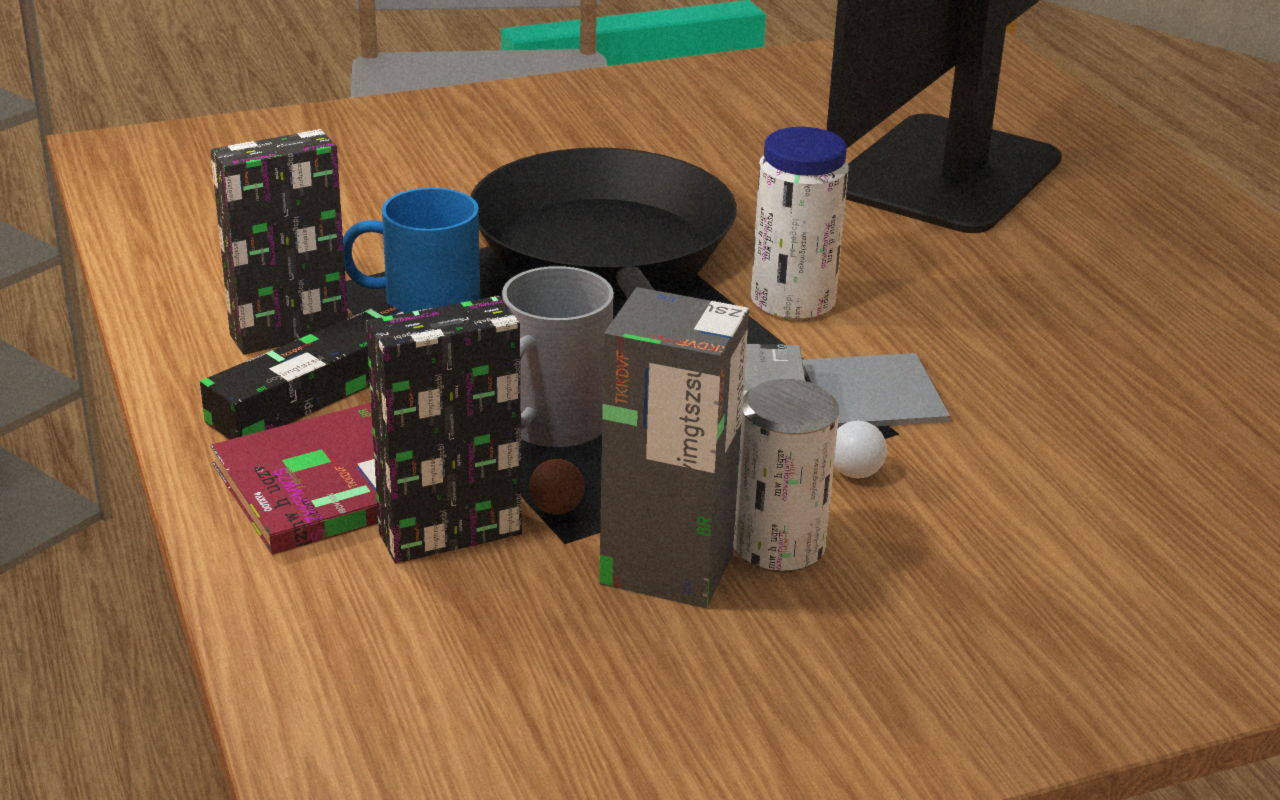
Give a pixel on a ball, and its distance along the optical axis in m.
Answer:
(859,449), 1.366 m

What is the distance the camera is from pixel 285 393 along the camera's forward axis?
4.656ft

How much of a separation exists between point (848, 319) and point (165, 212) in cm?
64.2

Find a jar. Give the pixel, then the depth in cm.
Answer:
(799, 223), 153.6 cm

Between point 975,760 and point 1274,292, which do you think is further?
point 1274,292

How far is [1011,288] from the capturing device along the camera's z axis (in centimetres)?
165.1

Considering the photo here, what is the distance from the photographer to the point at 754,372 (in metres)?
1.46

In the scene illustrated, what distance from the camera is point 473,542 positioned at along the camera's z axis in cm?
130.8

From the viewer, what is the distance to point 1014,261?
169.5 cm

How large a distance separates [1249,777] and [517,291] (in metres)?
1.47

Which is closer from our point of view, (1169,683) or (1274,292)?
(1169,683)

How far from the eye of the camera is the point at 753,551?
1.29 metres

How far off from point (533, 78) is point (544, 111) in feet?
0.29

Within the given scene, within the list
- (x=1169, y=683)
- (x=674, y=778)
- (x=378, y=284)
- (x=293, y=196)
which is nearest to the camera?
(x=674, y=778)

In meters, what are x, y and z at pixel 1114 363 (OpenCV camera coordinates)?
(0.393, -0.030, 1.546)

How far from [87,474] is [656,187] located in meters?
1.52

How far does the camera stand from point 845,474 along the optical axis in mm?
1383

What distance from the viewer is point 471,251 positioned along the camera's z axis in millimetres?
1550

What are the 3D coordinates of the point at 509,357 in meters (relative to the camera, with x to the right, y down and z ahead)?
(-0.087, -0.028, 1.241)
